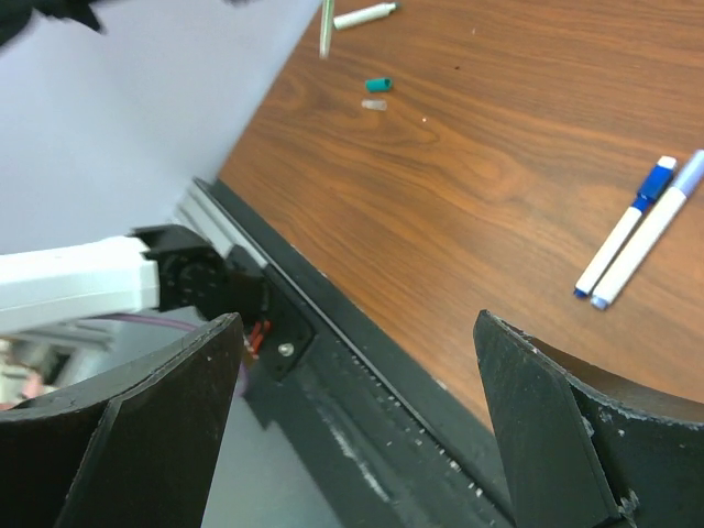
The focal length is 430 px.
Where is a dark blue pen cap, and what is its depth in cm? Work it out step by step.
Position in the image: (658, 178)
Edge pixels: (644, 199), (673, 158)
Apparent size = √((673 - 644)² + (199 - 158)²) = 50 px
True size ≈ 3.2 cm
Depth = focal length × true size / apparent size = 430 × 3.2 / 50 = 27.5 cm
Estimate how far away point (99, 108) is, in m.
0.56
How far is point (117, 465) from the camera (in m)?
0.07
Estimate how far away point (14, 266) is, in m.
0.32
